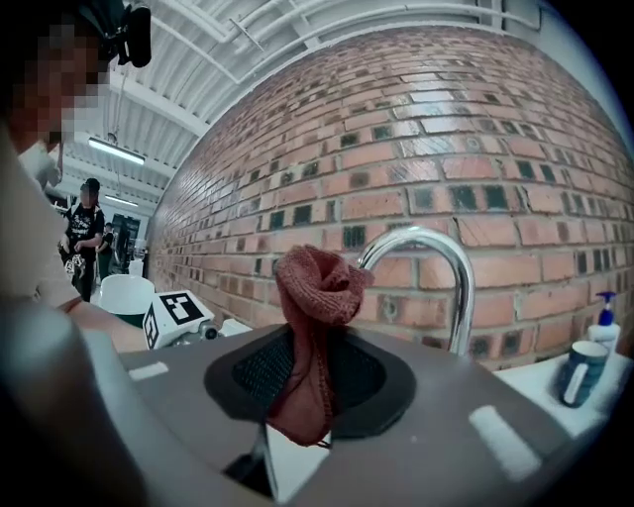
[request] Please tell me the depth of point column 365, row 163 as seen from the camera. In inches, please.
[reply] Around 10.9 inches.
[request] Point column 422, row 242 is how far from the camera, in inches?
[reply] Around 5.6 inches.
[request] For this image, determine the depth of point column 455, row 253. In inches, please.
[reply] Around 4.9 inches.
[request] What's the distance to point column 249, row 129 from the camera position, in inches?
[reply] Around 23.0 inches.
[request] Is point column 214, row 372 nearer than 0.8 inches to the camera or not? (Y/N)
[reply] N.
